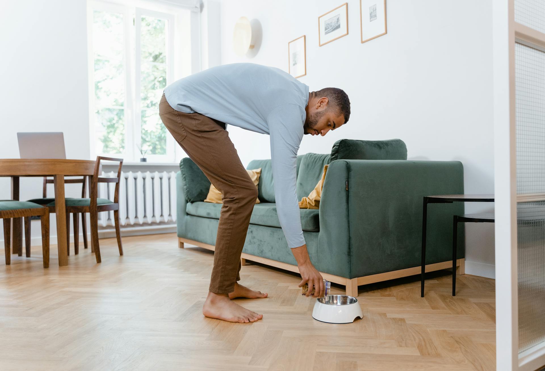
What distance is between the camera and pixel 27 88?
3.99 meters

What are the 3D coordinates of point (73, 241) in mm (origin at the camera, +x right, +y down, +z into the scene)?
(-1952, 549, 4145)

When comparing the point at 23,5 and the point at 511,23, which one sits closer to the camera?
the point at 511,23

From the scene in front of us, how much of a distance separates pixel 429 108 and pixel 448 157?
0.34 metres

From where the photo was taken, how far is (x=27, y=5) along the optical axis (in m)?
3.99

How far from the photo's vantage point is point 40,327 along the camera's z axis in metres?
1.62

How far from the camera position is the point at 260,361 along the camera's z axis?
130cm

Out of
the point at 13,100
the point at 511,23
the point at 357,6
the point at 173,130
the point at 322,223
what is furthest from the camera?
the point at 13,100

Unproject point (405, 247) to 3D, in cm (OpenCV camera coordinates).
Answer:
(70, 33, 222)

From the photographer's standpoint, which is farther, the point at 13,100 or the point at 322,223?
the point at 13,100

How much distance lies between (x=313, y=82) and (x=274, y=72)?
2.12 meters

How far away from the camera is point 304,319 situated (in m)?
1.70

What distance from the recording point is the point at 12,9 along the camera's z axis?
3928 millimetres

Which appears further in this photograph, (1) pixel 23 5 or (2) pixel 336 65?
(1) pixel 23 5

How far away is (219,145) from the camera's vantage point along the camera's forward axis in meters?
1.65

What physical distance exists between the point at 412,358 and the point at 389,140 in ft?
4.96

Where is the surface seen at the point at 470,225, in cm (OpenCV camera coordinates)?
(118, 24, 250)

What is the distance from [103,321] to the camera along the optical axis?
1.71m

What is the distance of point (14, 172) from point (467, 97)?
292 centimetres

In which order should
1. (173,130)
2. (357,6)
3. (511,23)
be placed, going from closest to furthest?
1. (511,23)
2. (173,130)
3. (357,6)

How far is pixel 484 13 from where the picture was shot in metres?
2.34

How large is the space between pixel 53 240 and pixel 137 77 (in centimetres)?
200

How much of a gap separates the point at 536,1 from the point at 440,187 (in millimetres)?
1297
